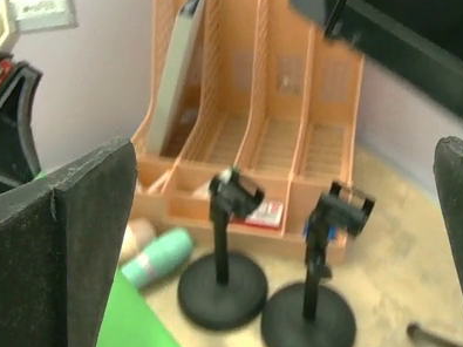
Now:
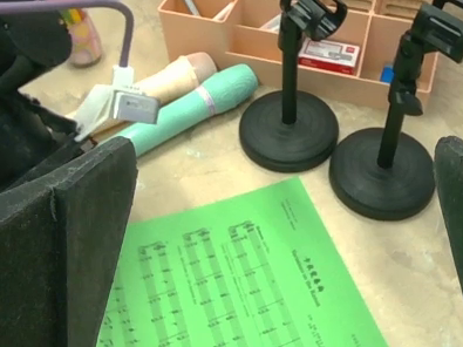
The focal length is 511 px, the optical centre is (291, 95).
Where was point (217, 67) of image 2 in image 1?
[156, 232]
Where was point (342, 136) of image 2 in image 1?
[271, 292]
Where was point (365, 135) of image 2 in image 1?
[290, 290]
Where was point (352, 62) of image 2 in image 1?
[277, 219]
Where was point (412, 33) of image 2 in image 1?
[317, 213]
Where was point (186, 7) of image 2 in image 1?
hidden
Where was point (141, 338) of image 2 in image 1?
out of view
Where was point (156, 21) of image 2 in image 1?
hidden
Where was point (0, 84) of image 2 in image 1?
moved
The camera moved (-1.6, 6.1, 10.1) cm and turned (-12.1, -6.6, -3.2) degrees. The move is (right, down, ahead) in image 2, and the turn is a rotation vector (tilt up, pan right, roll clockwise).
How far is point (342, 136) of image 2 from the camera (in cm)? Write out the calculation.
Same point in image 1: (271, 292)
Lens distortion: small
With the camera's turn undone = (271, 292) rotated by (12.1, 6.6, 3.2) degrees = (322, 176)
Shift in y = 176 - 136 = 40 px
Pixels from centre = 176 - 95 = 81 px
Depth = (focal length · move down - pixels from centre · move ahead) / shift = (511 · 6.1 - 81 · 10.1) / 40 = (3117.1 - 818.1) / 40 = 2299 / 40 = 57.5 cm
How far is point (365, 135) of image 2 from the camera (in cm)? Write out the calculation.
Same point in image 1: (290, 290)
Lens distortion: small
With the camera's turn undone = (290, 290) rotated by (12.1, 6.6, 3.2) degrees = (340, 176)
Shift in y = 176 - 135 = 41 px
Pixels from centre = 176 - 95 = 81 px
Depth = (focal length · move down - pixels from centre · move ahead) / shift = (511 · 6.1 - 81 · 10.1) / 41 = (3117.1 - 818.1) / 41 = 2299 / 41 = 56.1 cm
